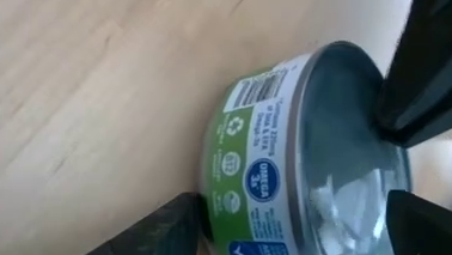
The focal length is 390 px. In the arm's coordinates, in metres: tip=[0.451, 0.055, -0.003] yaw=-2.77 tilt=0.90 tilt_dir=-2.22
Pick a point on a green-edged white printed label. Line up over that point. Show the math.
Green-edged white printed label: pixel (256, 252)
Where the gripper would land: (288, 215)
Error right in the image ≈ -0.012 m
Error up in the image ≈ -0.008 m
Image right, in the arm's axes = (cos(yaw), sin(yaw)) = (cos(-2.77), sin(-2.77)) = (-0.932, -0.363)
Image up, in the arm's axes = (-sin(yaw), cos(yaw)) = (0.363, -0.932)
Move = error right × image right + error up × image up = -0.012 × (-0.932, -0.363) + (-0.008) × (0.363, -0.932) = (0.008, 0.012) m
Goal = tip + move = (0.451, 0.055) + (0.008, 0.012) = (0.459, 0.067) m
Distance to move = √(0.008² + 0.012²) = 0.014 m
Lined up already (within 0.02 m)? 0.014 < 0.02, so yes
